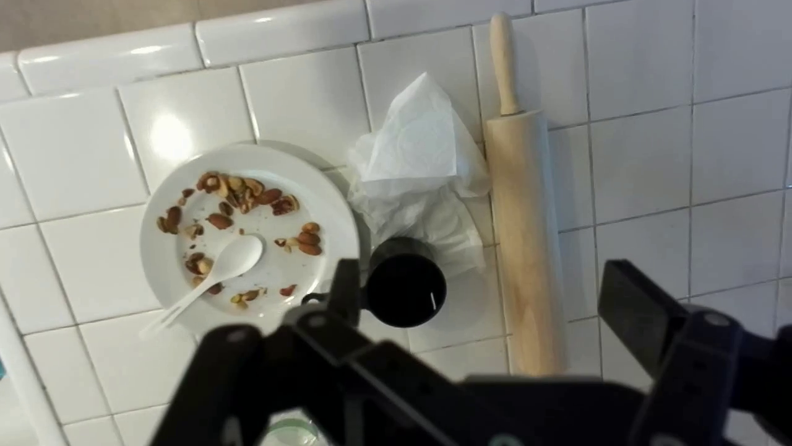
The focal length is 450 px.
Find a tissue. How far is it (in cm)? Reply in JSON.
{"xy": [421, 142], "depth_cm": 39.6}
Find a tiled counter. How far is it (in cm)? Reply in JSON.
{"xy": [640, 155], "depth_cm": 48.1}
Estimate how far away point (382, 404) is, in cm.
8.6
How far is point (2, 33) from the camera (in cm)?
115.4
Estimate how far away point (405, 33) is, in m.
0.426
